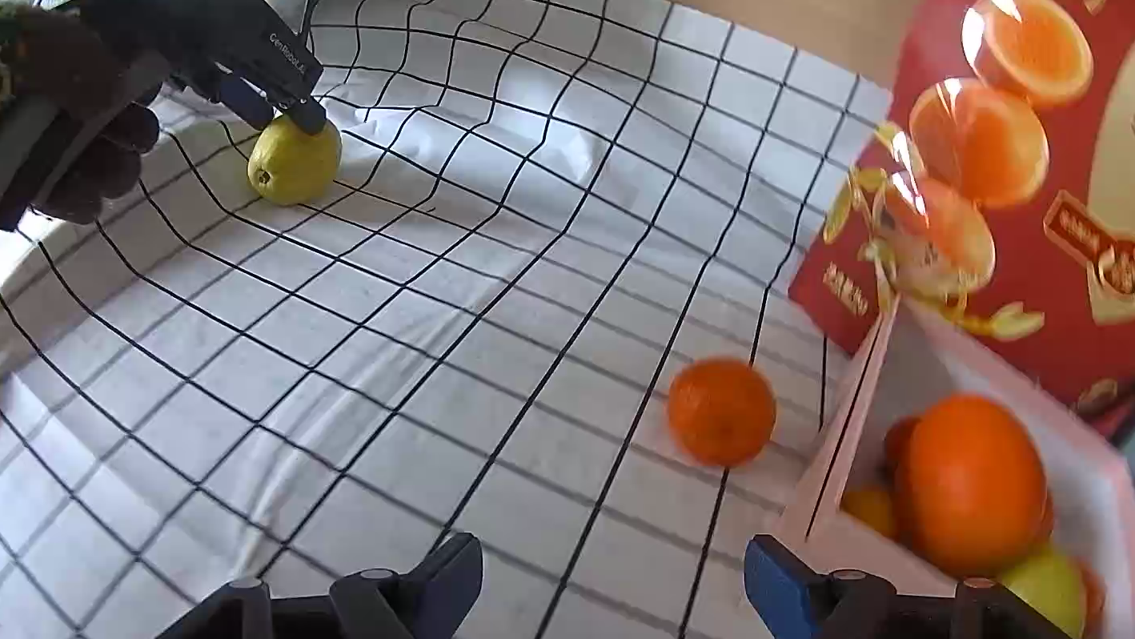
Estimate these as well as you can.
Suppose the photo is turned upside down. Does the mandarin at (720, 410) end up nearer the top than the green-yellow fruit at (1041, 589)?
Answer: No
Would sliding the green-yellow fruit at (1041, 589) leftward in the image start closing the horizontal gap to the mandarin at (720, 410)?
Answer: Yes
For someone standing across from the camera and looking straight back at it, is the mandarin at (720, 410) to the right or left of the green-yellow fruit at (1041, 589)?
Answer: Right
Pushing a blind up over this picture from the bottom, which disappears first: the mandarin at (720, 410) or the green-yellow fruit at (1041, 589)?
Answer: The green-yellow fruit
